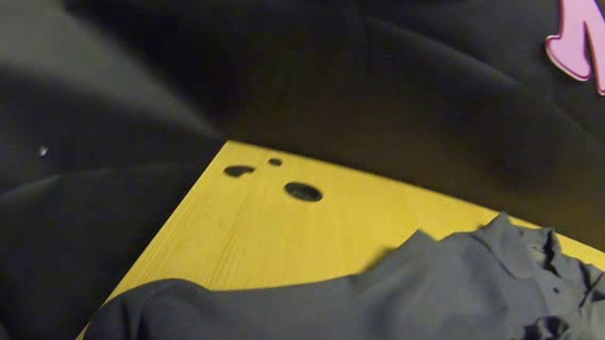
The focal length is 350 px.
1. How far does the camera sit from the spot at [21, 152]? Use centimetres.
Approximately 36.9 centimetres
